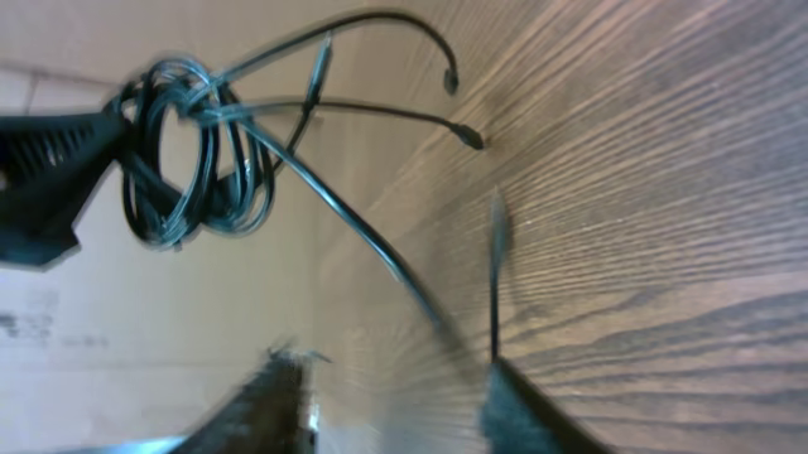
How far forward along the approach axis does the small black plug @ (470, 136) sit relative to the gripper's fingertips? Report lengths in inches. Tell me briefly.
9.1 inches from the fingertips.
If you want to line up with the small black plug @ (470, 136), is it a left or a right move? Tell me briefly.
Right, I think.
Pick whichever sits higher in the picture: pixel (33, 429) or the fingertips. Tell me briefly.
The fingertips are higher in the picture.
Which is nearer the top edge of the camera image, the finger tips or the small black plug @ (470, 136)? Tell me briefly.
The small black plug @ (470, 136) is closer to the top edge than the finger tips.
